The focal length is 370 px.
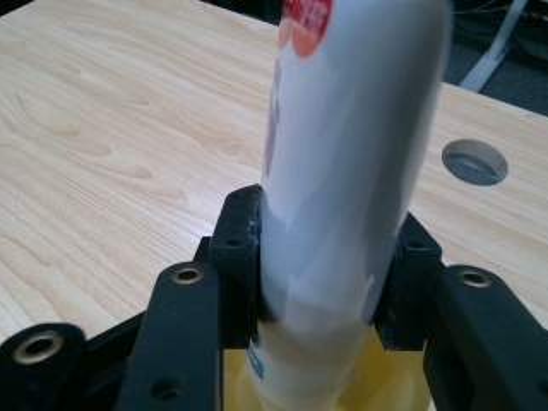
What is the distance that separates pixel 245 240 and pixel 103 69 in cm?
37.8

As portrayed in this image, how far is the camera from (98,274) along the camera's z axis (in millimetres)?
247

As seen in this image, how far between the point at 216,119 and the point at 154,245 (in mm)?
132

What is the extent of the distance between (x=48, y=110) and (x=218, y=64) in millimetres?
167

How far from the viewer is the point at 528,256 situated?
0.241 metres

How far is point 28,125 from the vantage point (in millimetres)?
337

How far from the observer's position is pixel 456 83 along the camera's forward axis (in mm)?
1380

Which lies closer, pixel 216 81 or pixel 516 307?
pixel 516 307

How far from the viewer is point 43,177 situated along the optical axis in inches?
11.79

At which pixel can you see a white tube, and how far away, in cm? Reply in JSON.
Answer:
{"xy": [348, 163], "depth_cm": 5.6}

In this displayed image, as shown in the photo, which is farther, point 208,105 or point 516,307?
point 208,105

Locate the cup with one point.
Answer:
[405, 389]

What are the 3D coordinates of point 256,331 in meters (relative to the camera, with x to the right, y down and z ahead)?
(-0.004, 0.028, 0.083)

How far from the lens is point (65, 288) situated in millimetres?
242

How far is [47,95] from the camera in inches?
14.27

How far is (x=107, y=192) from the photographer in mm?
287

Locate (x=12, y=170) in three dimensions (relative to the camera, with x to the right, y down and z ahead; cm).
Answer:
(-21.3, -2.9, 30.5)

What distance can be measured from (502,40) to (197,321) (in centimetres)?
164.9

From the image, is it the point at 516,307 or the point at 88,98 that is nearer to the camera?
the point at 516,307
